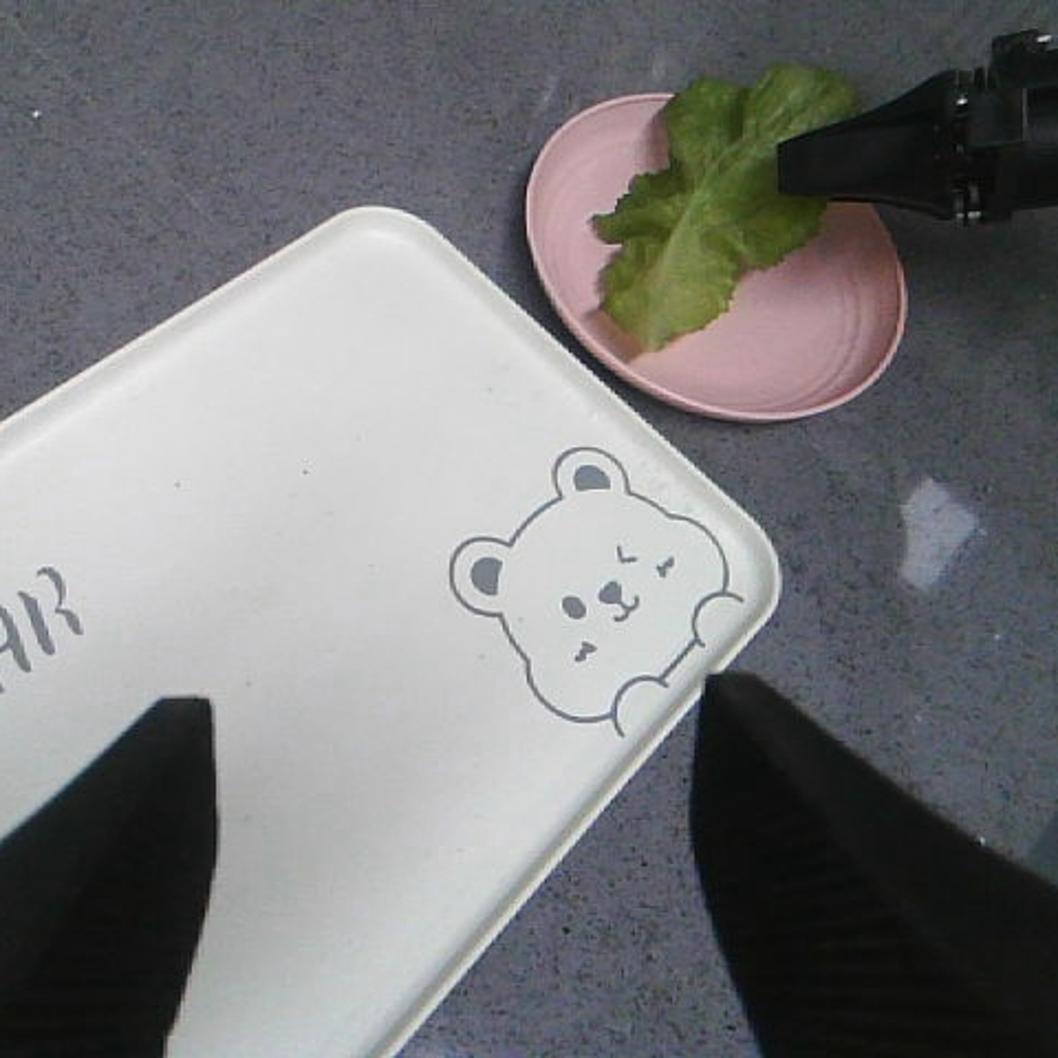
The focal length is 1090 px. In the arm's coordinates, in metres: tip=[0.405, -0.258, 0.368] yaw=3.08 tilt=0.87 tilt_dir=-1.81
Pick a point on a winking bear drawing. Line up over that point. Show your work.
Winking bear drawing: at (602, 585)
Going straight down, the gripper lands at: (246, 946)
Offset right in the image ≈ 0.137 m
Offset up in the image ≈ 0.144 m
Image right, in the arm's axes = (cos(yaw), sin(yaw)) = (cos(3.08), sin(3.08)) = (-0.998, 0.062)
Image up, in the arm's axes = (-sin(yaw), cos(yaw)) = (-0.062, -0.998)
Move = offset right × image right + offset up × image up = 0.137 × (-0.998, 0.062) + 0.144 × (-0.062, -0.998) = (-0.146, -0.135) m
New position = tip + move = (0.405, -0.258) + (-0.146, -0.135) = (0.259, -0.393) m
Distance to move = √((-0.146)² + (-0.135)²) = 0.199 m
Lined up to begin with (within 0.02 m)? 0.199 ≥ 0.02, so no
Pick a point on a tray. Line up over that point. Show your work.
Tray: at (344, 508)
Going straight down, the gripper lands at: (246, 946)
Offset right in the image ≈ 0.026 m
Offset up in the image ≈ 0.169 m
Image right, in the arm's axes = (cos(yaw), sin(yaw)) = (cos(3.08), sin(3.08)) = (-0.998, 0.062)
Image up, in the arm's axes = (-sin(yaw), cos(yaw)) = (-0.062, -0.998)
Move = offset right × image right + offset up × image up = 0.026 × (-0.998, 0.062) + 0.169 × (-0.062, -0.998) = (-0.036, -0.167) m
New position = tip + move = (0.405, -0.258) + (-0.036, -0.167) = (0.369, -0.425) m
Distance to move = √((-0.036)² + (-0.167)²) = 0.171 m
Lined up to begin with (within 0.02 m)? 0.171 ≥ 0.02, so no
